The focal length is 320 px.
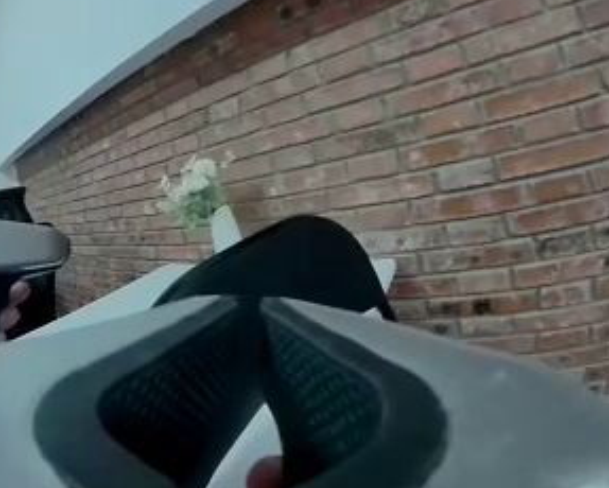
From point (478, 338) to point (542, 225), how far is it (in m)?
0.294

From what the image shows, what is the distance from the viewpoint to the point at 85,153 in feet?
3.885

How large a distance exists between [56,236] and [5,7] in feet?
6.718

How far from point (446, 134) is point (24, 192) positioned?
1.305 meters

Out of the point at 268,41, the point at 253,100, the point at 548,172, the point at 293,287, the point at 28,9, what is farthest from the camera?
the point at 28,9

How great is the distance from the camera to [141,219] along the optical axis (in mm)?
1133

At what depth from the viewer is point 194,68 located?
2.574 feet

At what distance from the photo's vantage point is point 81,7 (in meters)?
0.701

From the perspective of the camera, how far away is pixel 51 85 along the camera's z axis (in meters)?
0.921

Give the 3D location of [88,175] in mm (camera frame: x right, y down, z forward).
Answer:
(-964, -257, 1222)

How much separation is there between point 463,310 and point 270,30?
2.622ft

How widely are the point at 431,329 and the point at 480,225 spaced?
280mm

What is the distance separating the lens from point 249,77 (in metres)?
0.726

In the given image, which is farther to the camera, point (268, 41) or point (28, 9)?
point (28, 9)

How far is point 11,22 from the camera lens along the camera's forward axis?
3.133 feet

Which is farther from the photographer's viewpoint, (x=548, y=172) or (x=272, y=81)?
(x=272, y=81)

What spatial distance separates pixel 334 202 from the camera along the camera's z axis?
0.769 m

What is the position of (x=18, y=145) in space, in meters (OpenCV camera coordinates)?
(-1.506, -0.415, 1.244)

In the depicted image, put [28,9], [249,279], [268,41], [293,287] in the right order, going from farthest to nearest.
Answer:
[28,9], [268,41], [293,287], [249,279]

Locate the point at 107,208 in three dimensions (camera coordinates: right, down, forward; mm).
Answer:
(-839, -108, 1229)

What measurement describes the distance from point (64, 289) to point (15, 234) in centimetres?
216.0

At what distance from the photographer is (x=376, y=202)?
2.379 feet

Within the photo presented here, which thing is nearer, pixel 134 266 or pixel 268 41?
pixel 268 41
